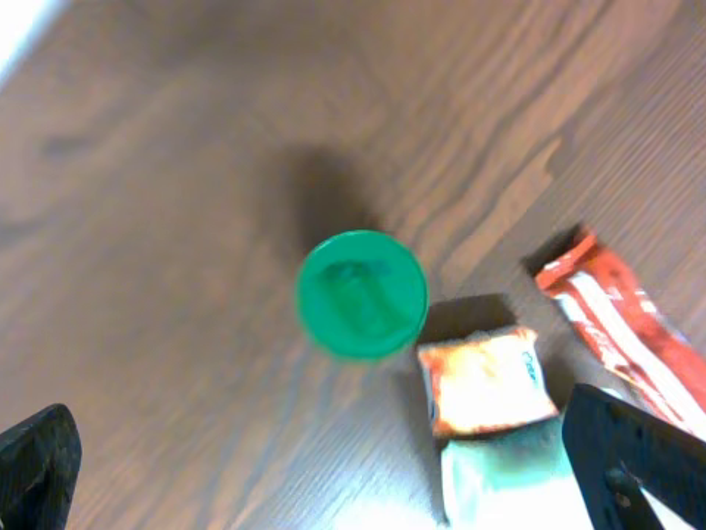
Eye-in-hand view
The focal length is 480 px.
To fit around the green-lidded jar at <362, 293>, the fingers should spread sixty-five millimetres.
As the crow flies, the green-lidded jar at <362, 293> to the packet at <587, 280> is one hundred fifty-two millimetres.
